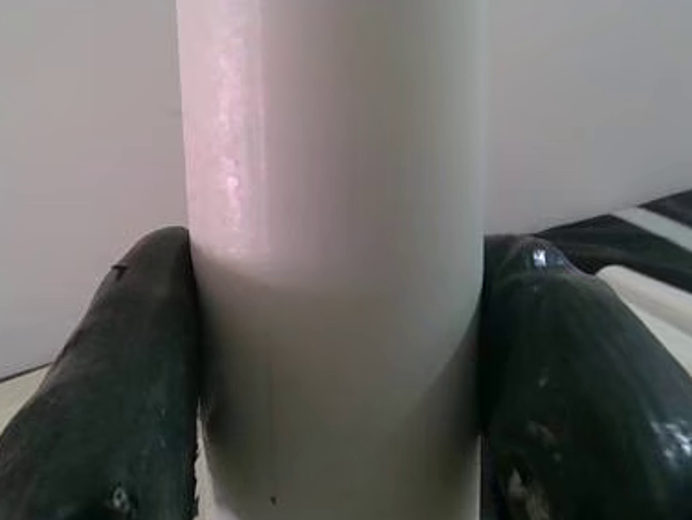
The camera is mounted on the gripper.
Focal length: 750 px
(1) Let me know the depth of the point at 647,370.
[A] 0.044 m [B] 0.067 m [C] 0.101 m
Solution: B
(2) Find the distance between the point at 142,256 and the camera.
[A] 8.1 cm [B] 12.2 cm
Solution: A
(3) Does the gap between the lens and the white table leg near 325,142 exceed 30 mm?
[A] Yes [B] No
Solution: A
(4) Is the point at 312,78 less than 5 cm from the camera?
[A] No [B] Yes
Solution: A
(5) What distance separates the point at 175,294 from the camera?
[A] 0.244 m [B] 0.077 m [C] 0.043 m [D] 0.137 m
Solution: B
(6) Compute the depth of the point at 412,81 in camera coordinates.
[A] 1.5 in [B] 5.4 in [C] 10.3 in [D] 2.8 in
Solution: D
